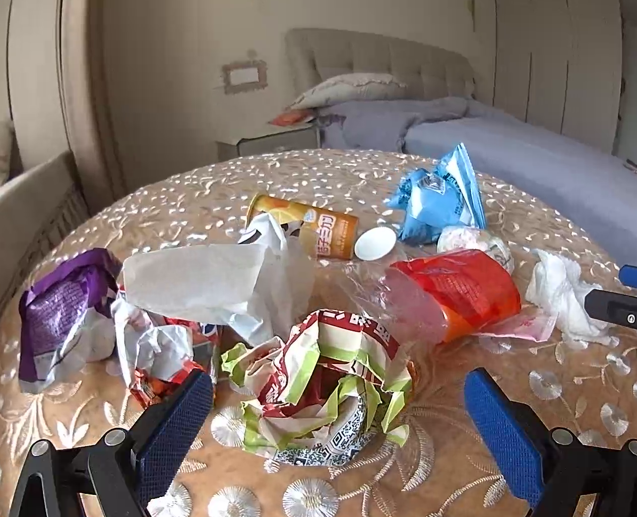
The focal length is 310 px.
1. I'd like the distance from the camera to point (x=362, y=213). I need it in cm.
33.9 centimeters
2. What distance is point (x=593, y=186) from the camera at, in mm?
655 millimeters
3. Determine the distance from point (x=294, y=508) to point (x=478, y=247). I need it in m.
0.203 meters
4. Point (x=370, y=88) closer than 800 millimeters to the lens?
no
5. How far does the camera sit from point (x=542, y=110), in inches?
94.6 inches
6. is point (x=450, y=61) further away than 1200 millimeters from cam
yes
